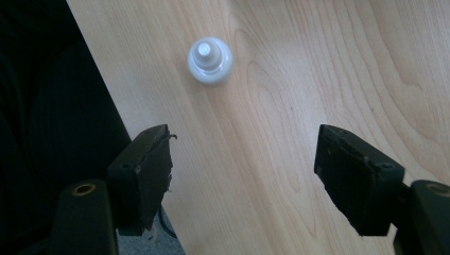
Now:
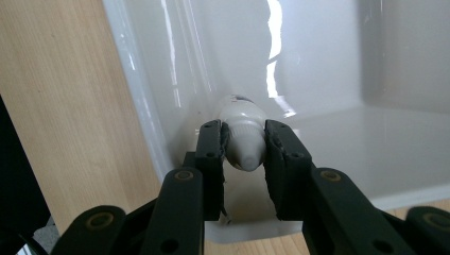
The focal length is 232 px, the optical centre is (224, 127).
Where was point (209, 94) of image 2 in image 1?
out of view
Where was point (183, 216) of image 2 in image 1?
on the gripper
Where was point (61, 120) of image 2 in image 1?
[129, 17]
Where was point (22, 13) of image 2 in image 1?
out of view
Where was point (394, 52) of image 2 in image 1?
out of view
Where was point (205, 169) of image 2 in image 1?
on the gripper
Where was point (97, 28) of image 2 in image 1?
out of view
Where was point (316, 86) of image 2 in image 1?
out of view
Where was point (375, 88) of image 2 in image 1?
out of view
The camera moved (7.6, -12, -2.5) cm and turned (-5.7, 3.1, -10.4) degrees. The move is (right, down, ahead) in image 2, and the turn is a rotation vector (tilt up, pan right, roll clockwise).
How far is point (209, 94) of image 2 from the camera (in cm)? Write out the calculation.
Same point in image 1: out of view, so can't triangulate
Depth ≈ 19.8 cm
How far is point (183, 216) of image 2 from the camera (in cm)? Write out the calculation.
Same point in image 1: it moves with the camera, so can't triangulate
Depth ≈ 5.5 cm
